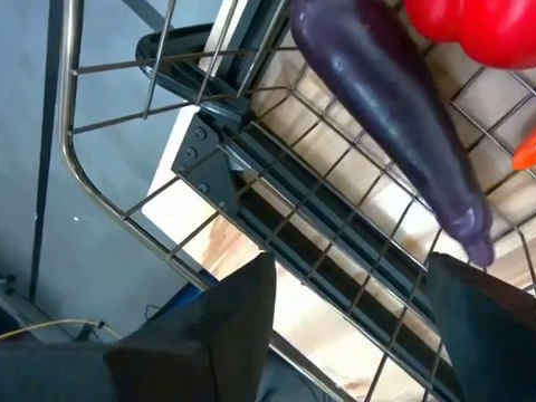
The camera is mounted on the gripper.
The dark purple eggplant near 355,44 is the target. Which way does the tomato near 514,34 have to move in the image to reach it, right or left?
left
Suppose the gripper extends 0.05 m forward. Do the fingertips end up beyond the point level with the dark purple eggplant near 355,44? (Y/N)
N
